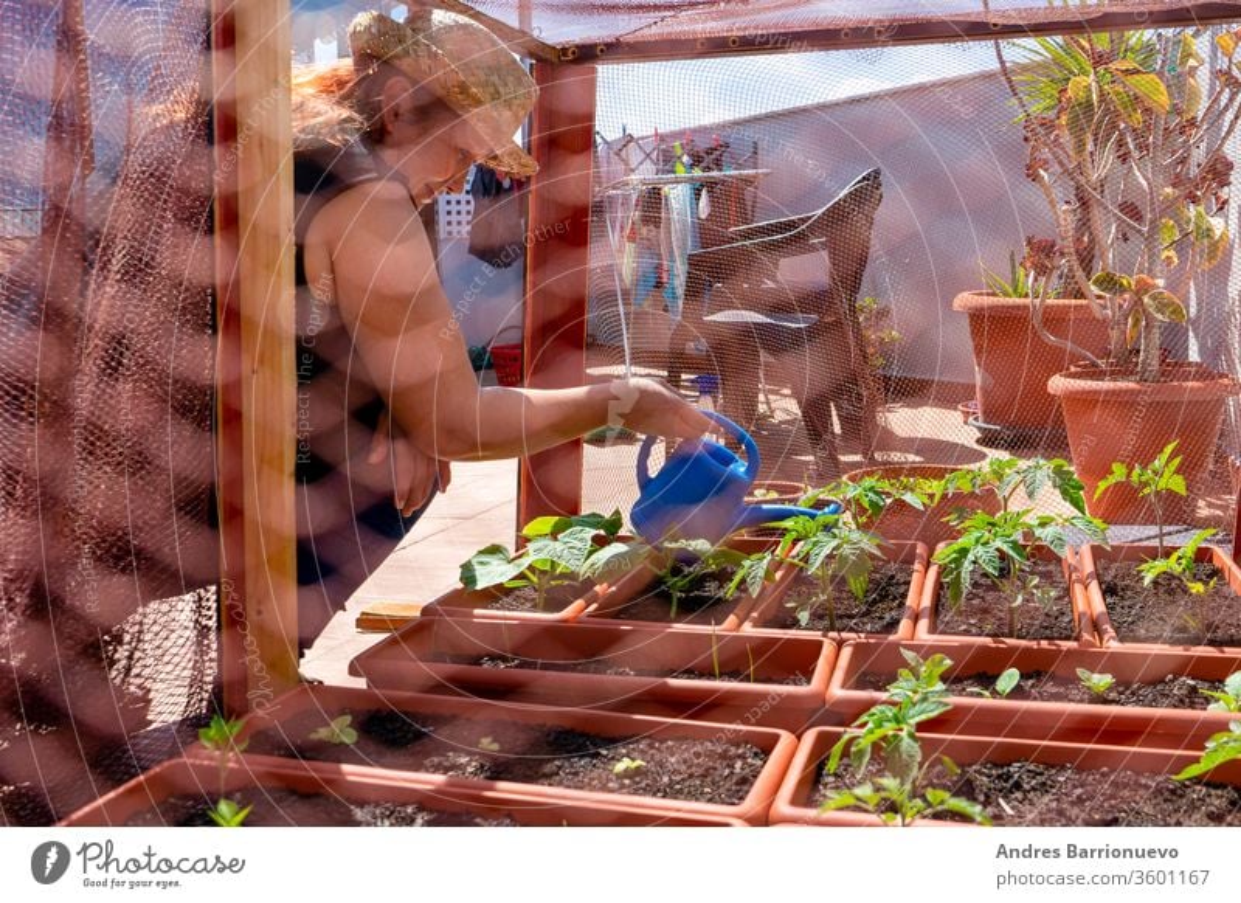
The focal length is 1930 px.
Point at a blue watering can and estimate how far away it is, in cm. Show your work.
Pixel: (703, 491)
Edges: (638, 497), (836, 509)
Span in pixels = sqrt((836 - 638)^2 + (509 - 497)^2) = 198 px
Actual span ≈ 25.7 cm
Depth = focal length * actual span / span in pixels = 1930 * 25.7 / 198 = 250.5 cm
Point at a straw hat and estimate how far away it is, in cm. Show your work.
Pixel: (455, 73)
Edges: (363, 13), (537, 163)
Span in pixels = sqrt((537 - 363)^2 + (163 - 13)^2) = 230 px
Actual span ≈ 26.0 cm
Depth = focal length * actual span / span in pixels = 1930 * 26.0 / 230 = 218.2 cm
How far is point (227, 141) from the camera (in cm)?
191.1
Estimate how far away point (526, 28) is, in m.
2.735
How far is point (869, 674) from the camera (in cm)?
224.5
